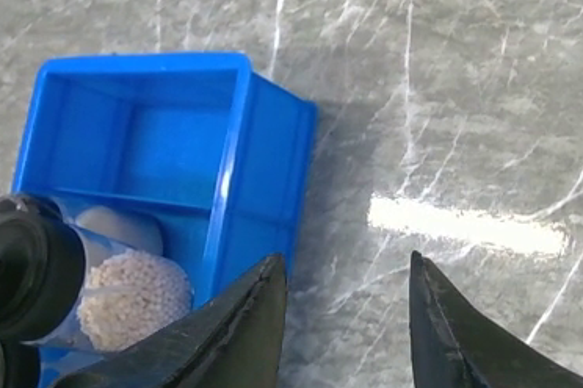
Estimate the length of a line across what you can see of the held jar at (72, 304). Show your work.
Actual size ≈ 6.0 cm
Endpoints: (62, 346), (91, 231)
Size in pixels = sqrt((91 - 62)^2 + (346 - 231)^2) = 119 px
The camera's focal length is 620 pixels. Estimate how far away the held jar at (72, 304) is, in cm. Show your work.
Distance = focal length * actual size / size in pixels = 620 * 6.0 / 119 = 31.3 cm
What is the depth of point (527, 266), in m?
0.348
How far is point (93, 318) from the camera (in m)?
0.312
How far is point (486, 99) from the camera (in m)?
0.376
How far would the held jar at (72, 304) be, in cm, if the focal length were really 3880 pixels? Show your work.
Distance = focal length * actual size / size in pixels = 3880 * 6.0 / 119 = 195.6 cm
